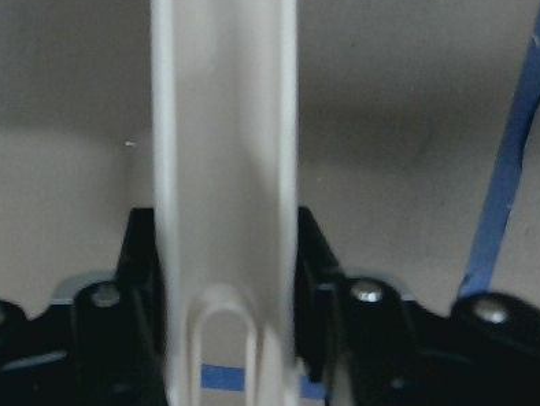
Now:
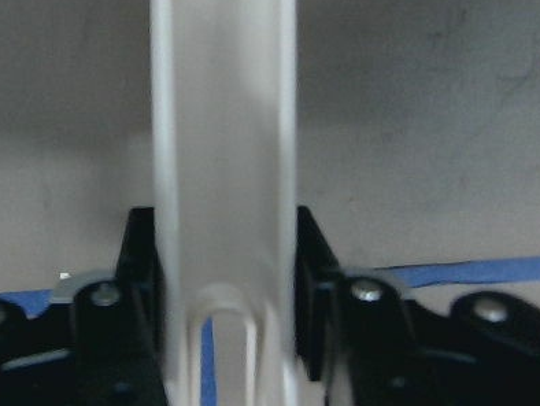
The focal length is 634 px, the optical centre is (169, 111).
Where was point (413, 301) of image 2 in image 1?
on the gripper
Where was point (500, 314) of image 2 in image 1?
on the gripper
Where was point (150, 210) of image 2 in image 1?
on the gripper
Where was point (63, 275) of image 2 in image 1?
hidden
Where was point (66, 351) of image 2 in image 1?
on the gripper
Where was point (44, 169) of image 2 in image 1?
hidden
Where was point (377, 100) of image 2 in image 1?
out of view
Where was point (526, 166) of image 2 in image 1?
out of view
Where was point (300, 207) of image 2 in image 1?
on the gripper
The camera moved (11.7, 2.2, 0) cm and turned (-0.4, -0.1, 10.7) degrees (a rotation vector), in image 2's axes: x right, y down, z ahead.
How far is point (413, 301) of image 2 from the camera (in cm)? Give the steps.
In image 1: it moves with the camera, so can't triangulate
Estimated depth ≈ 10.8 cm
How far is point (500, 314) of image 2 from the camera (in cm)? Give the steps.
In image 1: it moves with the camera, so can't triangulate
Estimated depth ≈ 10.2 cm
